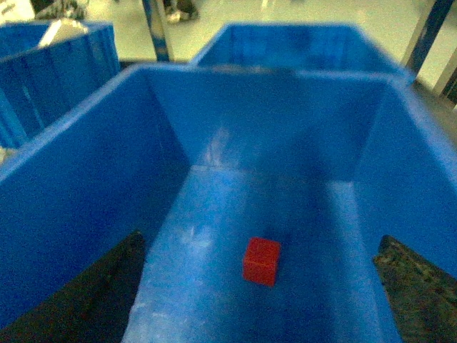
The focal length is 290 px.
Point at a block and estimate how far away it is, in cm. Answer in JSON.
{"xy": [261, 261], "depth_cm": 30.1}
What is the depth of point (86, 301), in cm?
6.7
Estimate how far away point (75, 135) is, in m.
0.286
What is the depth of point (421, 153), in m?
0.249
